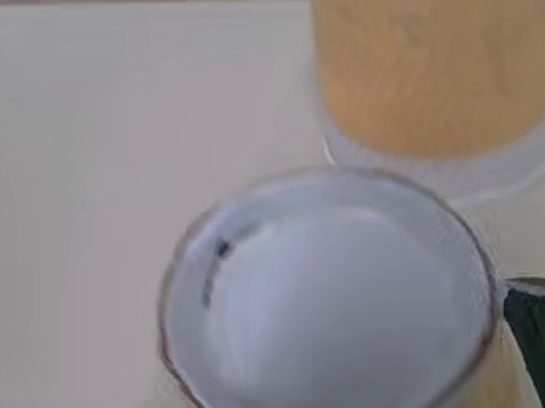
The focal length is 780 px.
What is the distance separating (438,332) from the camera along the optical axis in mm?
113

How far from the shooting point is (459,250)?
0.12 m

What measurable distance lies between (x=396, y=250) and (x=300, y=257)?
1.5 cm

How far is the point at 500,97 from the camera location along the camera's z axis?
210 millimetres

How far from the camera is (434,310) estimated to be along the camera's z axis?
11.5 centimetres

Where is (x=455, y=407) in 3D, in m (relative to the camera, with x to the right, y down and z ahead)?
(0.025, 0.028, 0.109)

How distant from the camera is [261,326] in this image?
0.12 metres

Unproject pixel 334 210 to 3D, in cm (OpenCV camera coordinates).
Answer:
(1.0, 0.1, 13.0)

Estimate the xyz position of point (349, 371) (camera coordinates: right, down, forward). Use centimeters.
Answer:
(1.1, 2.4, 11.0)

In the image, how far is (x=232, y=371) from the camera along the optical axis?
115 millimetres

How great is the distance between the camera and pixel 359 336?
0.11 metres

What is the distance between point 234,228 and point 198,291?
0.01m

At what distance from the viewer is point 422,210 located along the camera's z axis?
0.431ft

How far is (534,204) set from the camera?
0.732 ft
